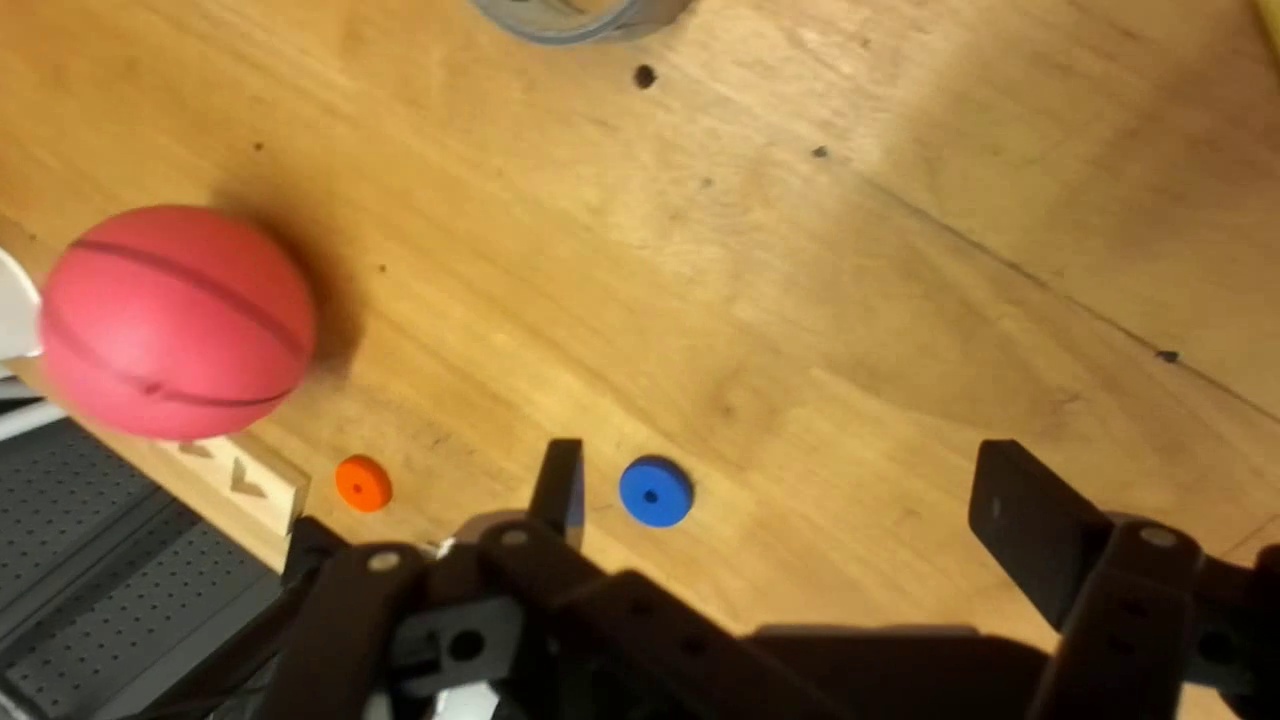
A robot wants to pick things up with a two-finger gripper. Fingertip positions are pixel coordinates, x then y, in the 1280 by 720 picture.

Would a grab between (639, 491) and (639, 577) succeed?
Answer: No

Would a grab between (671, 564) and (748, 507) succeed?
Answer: No

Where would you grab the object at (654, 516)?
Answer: [[610, 455], [706, 523]]

